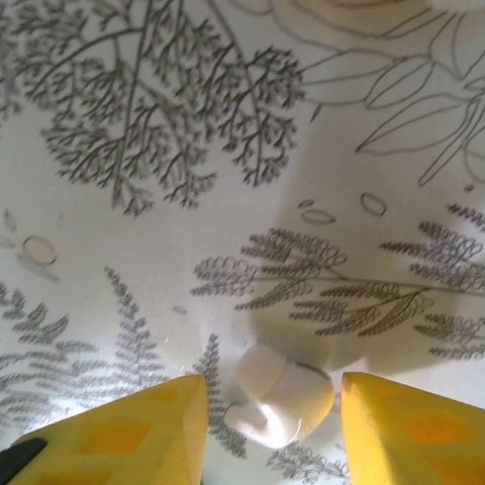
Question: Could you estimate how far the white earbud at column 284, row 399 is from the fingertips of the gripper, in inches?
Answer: 0.2

